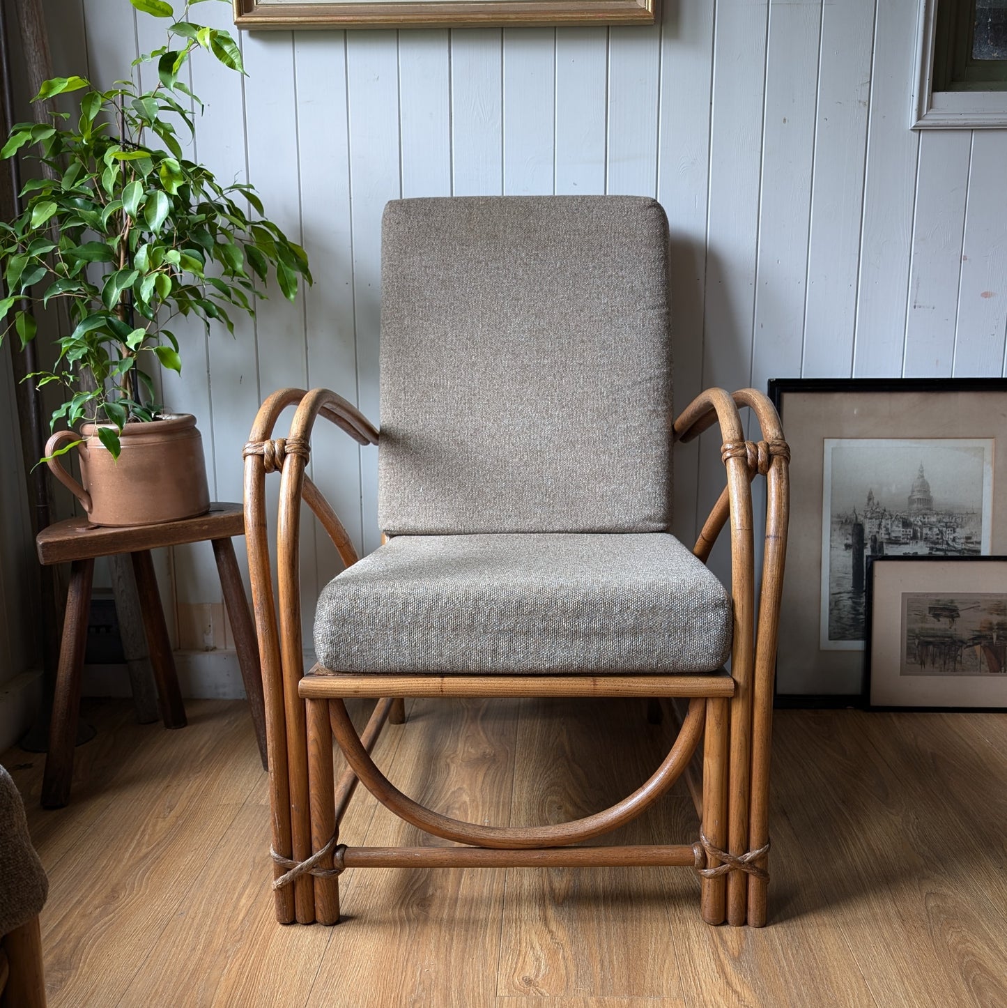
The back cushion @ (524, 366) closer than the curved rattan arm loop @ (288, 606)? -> no
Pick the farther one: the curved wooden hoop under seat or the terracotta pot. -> the terracotta pot
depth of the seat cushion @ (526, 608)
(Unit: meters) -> 1.6 m
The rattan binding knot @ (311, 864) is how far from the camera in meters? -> 1.7 m
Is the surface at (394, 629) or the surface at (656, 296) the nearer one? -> the surface at (394, 629)
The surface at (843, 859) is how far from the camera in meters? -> 1.9 m
